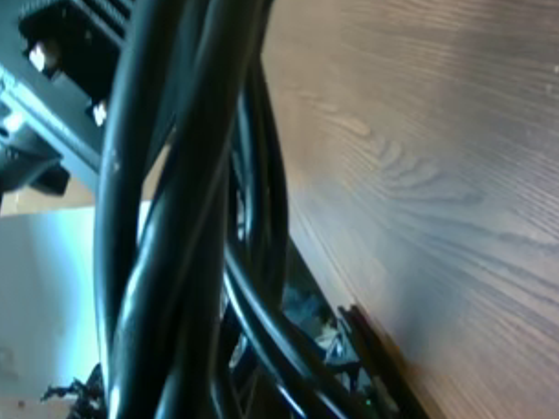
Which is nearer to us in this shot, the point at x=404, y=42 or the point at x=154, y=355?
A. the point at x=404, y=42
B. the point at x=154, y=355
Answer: B. the point at x=154, y=355
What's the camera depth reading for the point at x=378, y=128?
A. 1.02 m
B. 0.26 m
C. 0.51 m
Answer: C. 0.51 m
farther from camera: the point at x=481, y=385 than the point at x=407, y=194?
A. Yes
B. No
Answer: B. No
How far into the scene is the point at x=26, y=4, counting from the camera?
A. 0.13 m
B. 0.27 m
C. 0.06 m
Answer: A. 0.13 m
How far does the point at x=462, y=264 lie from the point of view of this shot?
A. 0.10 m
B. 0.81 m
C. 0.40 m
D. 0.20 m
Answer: C. 0.40 m
